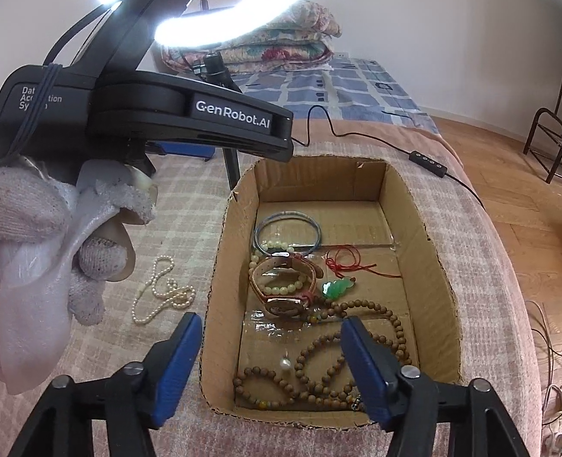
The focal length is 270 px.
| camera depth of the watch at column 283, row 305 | 0.213 meters |
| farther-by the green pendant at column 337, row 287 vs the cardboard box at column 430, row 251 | 0.039 meters |
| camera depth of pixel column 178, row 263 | 0.282 meters |
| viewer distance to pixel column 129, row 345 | 0.212 meters |
